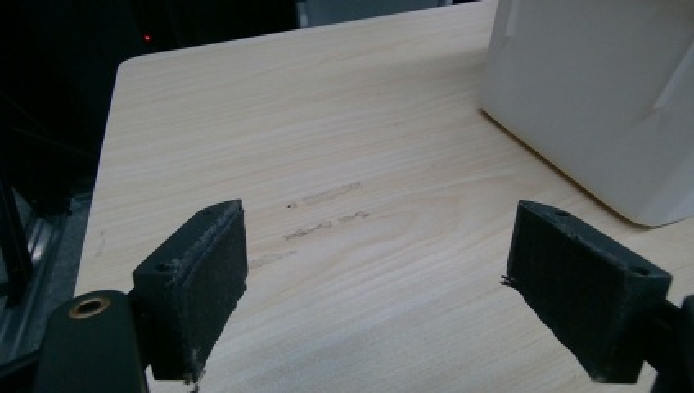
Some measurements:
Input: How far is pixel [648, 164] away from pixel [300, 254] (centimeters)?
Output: 19 centimeters
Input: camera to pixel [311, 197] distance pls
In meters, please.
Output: 0.23 meters
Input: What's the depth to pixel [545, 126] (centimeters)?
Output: 23 centimeters
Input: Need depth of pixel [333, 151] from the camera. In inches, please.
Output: 10 inches
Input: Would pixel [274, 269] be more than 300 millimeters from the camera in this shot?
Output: no
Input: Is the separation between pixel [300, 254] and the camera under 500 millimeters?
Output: yes
